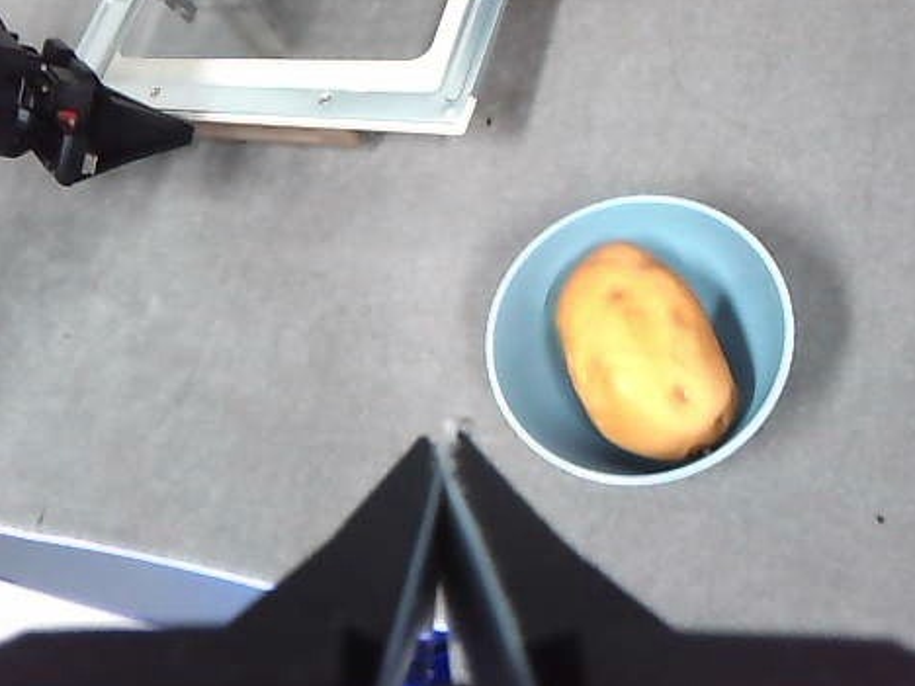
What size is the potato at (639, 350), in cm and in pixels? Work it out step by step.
True size ≈ 9.4 cm
Opposite edges: (591, 252), (691, 453)
Size in pixels = sqrt((691 - 591)^2 + (453 - 252)^2) = 225 px
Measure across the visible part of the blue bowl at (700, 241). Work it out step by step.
True size ≈ 12.0 cm
Opposite edges: (485, 340), (792, 340)
Size in pixels = 792 - 485 = 307 px
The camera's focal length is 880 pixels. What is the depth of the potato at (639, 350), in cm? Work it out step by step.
Depth = focal length * true size / size in pixels = 880 * 9.4 / 225 = 36.8 cm
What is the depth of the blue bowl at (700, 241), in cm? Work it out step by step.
Depth = focal length * true size / size in pixels = 880 * 12.0 / 307 = 34.4 cm
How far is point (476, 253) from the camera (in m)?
0.46
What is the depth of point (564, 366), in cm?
39.6
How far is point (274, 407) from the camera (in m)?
0.47
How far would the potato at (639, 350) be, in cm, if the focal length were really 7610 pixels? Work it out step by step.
Depth = focal length * true size / size in pixels = 7610 * 9.4 / 225 = 317.9 cm
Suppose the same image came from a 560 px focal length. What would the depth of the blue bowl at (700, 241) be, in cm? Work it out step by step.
Depth = focal length * true size / size in pixels = 560 * 12.0 / 307 = 21.9 cm
